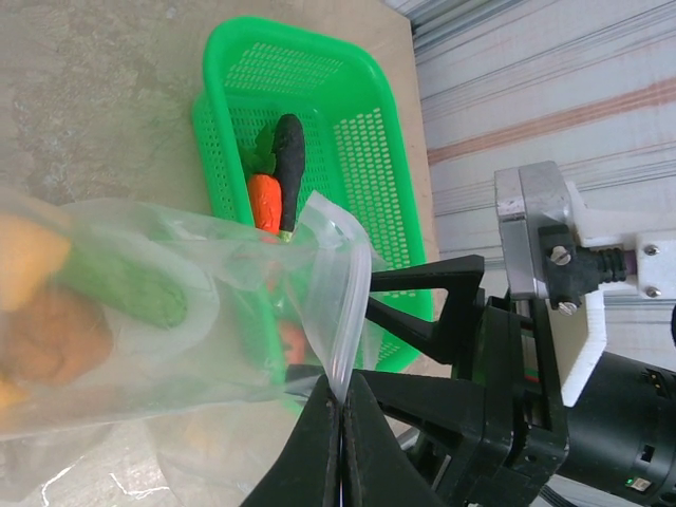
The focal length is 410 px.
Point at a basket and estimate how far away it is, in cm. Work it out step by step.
Pixel: (268, 69)
Endpoints: (299, 209), (348, 43)
Apparent size = √((348 − 299)² + (209 − 43)²) = 173 px
Real size ≈ 19.7 cm
Depth = focal length × real size / apparent size = 410 × 19.7 / 173 = 46.7 cm
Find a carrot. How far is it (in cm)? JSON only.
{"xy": [264, 189], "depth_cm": 42.7}
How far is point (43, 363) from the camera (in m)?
0.291
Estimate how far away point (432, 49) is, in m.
0.807
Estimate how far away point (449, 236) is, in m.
0.812
